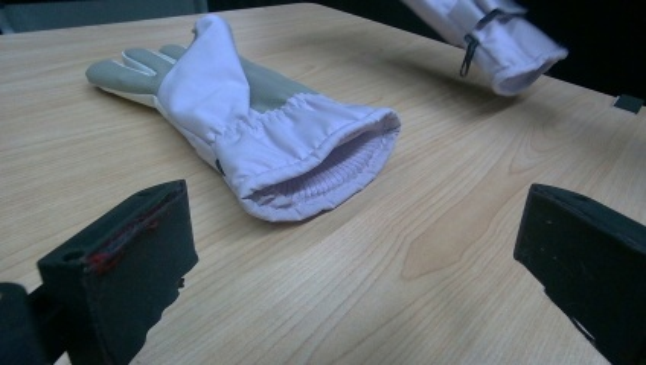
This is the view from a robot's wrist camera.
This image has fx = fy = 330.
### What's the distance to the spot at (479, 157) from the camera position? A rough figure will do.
roughly 240 mm

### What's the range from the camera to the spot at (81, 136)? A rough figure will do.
roughly 219 mm

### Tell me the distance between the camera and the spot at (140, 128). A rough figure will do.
roughly 233 mm

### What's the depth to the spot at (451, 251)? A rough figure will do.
roughly 167 mm

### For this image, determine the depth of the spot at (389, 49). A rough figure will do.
roughly 422 mm

